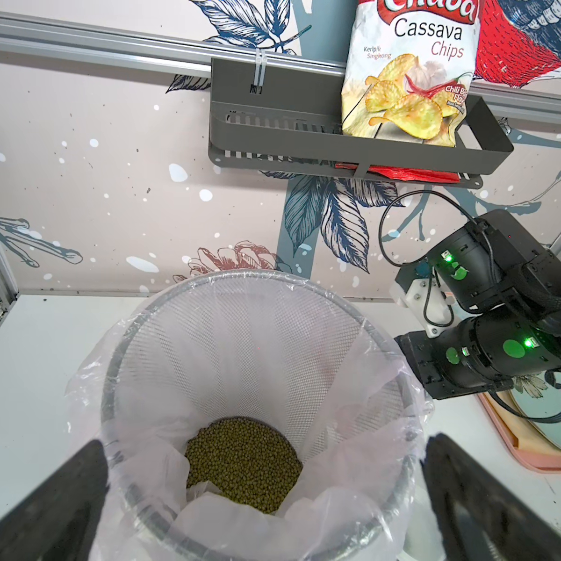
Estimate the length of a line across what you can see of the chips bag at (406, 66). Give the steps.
Real size ≈ 15.9 cm
Endpoints: (348, 60), (472, 74)
Size in pixels = sqrt((472 - 348)^2 + (74 - 60)^2) = 125 px
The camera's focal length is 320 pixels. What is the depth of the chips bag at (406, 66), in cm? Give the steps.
Depth = focal length * real size / size in pixels = 320 * 15.9 / 125 = 40.7 cm
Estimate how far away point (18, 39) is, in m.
0.40
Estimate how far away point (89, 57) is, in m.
0.41
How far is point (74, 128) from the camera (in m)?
0.49
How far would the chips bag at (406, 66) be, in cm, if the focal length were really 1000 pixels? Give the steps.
Depth = focal length * real size / size in pixels = 1000 * 15.9 / 125 = 127.2 cm
